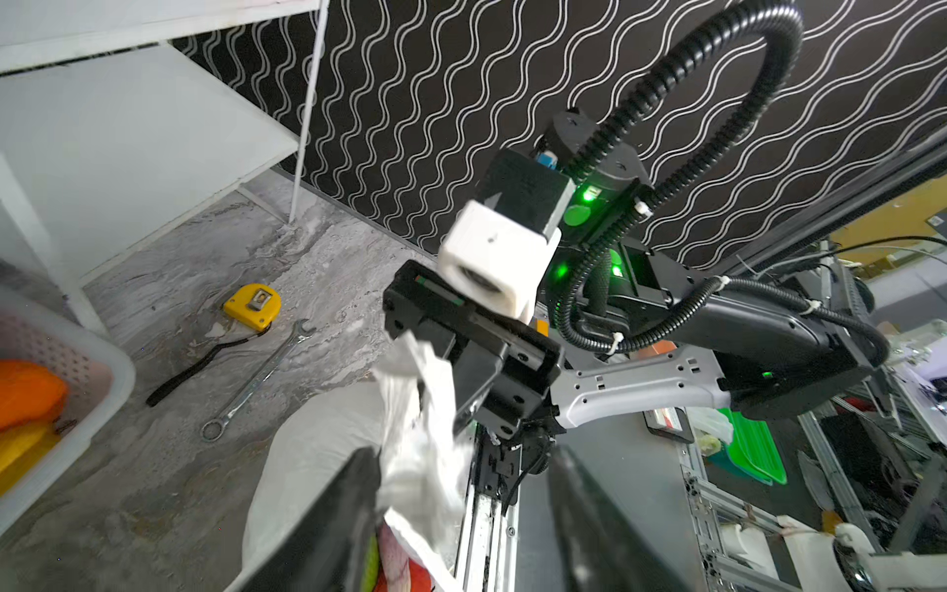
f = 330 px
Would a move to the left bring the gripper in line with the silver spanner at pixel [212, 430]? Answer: yes
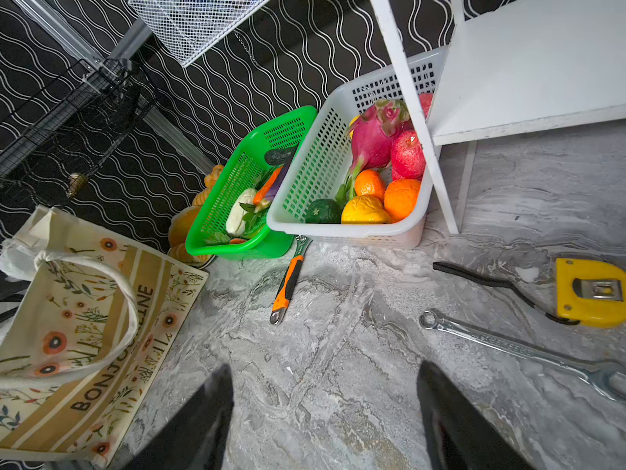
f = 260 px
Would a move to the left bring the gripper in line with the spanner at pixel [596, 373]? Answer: no
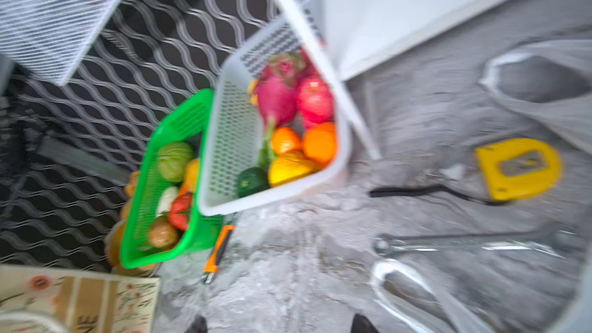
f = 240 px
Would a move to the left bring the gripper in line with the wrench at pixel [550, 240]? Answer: no
